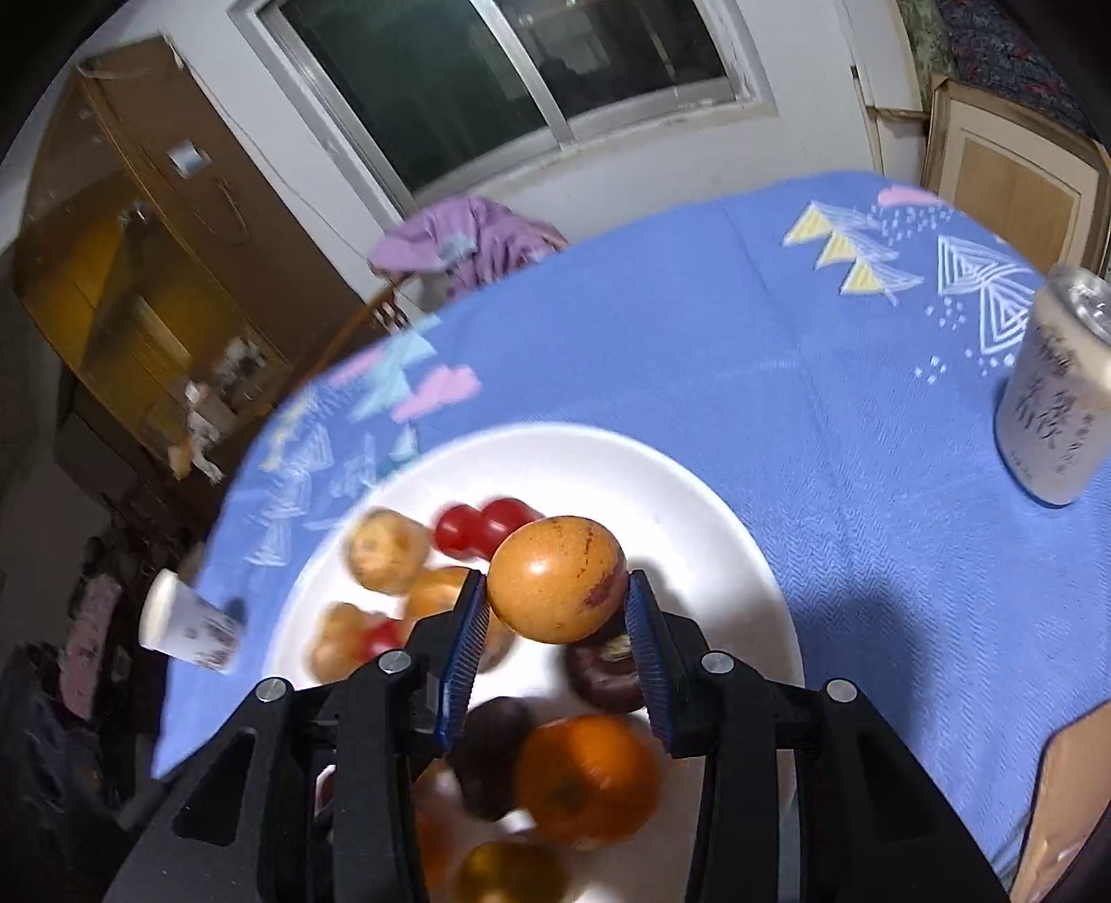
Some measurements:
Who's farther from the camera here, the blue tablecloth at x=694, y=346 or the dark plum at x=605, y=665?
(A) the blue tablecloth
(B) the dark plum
(A)
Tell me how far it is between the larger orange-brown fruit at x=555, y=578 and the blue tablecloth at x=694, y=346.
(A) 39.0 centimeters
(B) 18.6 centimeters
(B)
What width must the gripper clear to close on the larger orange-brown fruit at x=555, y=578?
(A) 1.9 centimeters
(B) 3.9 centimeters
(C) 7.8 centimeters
(B)
